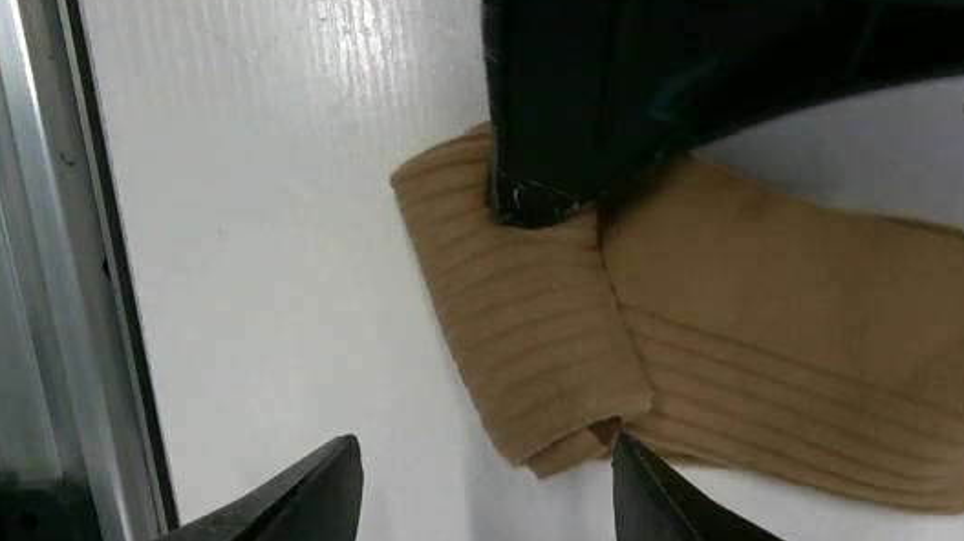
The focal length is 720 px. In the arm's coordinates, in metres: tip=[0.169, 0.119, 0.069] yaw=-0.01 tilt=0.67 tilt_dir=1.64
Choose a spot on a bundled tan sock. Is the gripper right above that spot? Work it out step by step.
Bundled tan sock: at (853, 355)
Spot straight below the gripper: (494, 422)
Offset right in the picture ~ 0.092 m
Offset up in the picture ~ 0.012 m
Picture right, in the arm's axes = (cos(yaw), sin(yaw)) = (cos(-0.01), sin(-0.01)) = (1.000, -0.010)
Picture up, in the arm's axes = (-sin(yaw), cos(yaw)) = (0.010, 1.000)
Move = offset right * picture right + offset up * picture up = 0.092 * (1.000, -0.010) + 0.012 * (0.010, 1.000) = (0.092, 0.011) m
Target = tip + move = (0.169, 0.119) + (0.092, 0.011) = (0.261, 0.130) m
Distance to move = sqrt(0.092**2 + 0.011**2) = 0.093 m
Lined up (within 0.02 m)? 0.093 >= 0.02, so no
